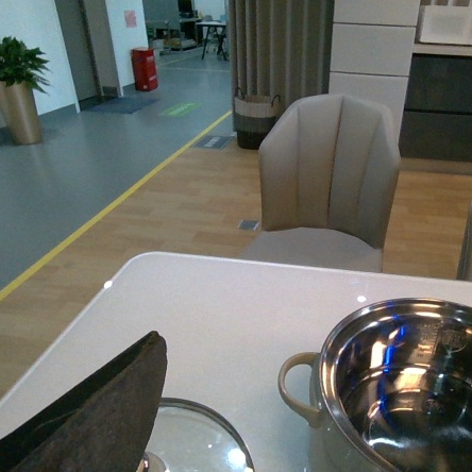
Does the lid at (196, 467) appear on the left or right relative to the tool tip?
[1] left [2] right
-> [1]
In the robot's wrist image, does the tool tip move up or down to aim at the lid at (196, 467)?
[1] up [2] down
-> [2]
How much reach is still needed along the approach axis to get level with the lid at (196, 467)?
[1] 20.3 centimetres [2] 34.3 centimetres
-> [1]
